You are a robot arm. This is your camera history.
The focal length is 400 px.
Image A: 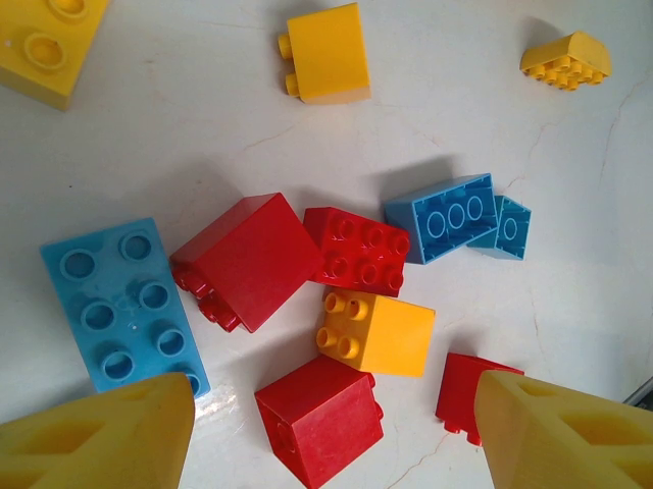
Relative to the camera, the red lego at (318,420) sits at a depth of 6 in.
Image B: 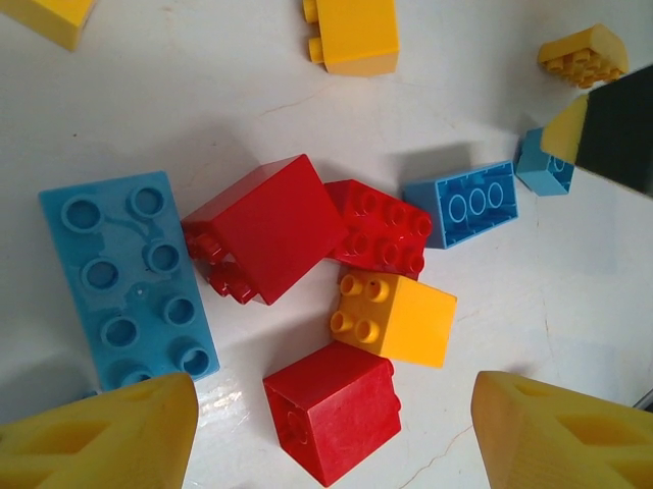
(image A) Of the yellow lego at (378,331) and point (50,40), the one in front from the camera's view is point (50,40).
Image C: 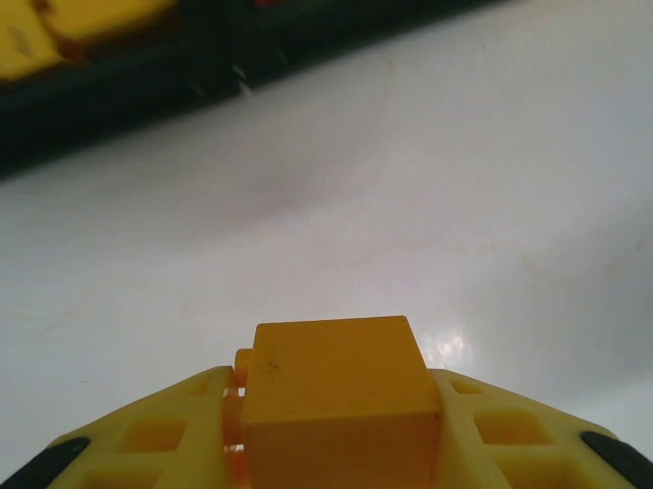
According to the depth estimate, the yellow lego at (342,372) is 3 in from the camera.
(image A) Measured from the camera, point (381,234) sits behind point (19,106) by 2 in.
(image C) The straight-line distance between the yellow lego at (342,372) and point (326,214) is 4 in.
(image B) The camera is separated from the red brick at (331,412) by 5 in.
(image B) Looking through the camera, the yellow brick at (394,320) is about 6 in away.
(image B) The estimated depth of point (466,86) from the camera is 9 in.
